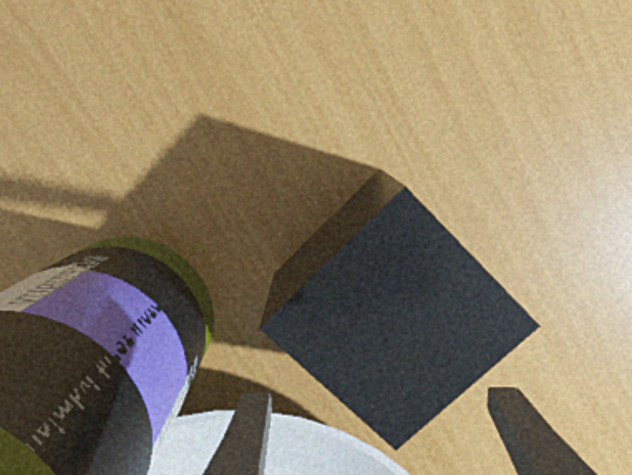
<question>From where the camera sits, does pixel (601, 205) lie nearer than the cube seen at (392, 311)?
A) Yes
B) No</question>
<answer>B</answer>
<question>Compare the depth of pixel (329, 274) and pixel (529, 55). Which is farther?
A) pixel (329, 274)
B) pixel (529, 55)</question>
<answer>B</answer>
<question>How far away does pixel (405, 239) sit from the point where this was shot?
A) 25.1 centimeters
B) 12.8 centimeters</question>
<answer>B</answer>
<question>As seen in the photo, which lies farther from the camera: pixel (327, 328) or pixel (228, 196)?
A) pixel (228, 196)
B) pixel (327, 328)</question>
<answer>A</answer>
